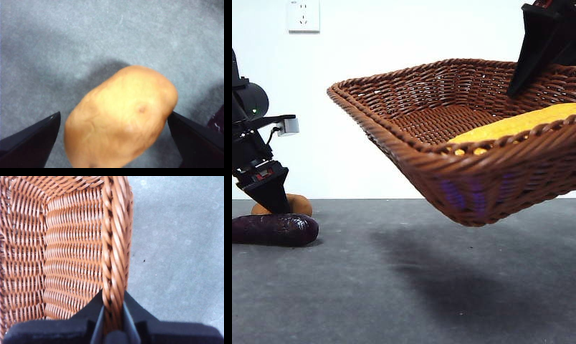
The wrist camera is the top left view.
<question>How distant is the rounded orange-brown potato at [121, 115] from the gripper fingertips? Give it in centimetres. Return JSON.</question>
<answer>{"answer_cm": 2.8}</answer>
